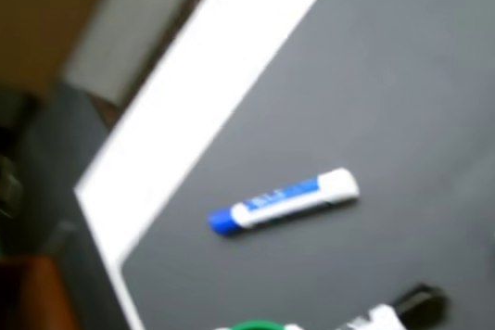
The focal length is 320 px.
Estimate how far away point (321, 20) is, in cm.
25.7
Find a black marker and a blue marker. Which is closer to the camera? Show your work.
Black marker: at (383, 325), depth ≈ 18.8 cm
Blue marker: at (282, 202), depth ≈ 23.8 cm
Compare the depths: 18.8 < 23.8
Answer: black marker
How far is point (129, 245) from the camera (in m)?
0.358
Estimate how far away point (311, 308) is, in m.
0.230
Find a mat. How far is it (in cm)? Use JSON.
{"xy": [405, 88], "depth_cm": 21.4}
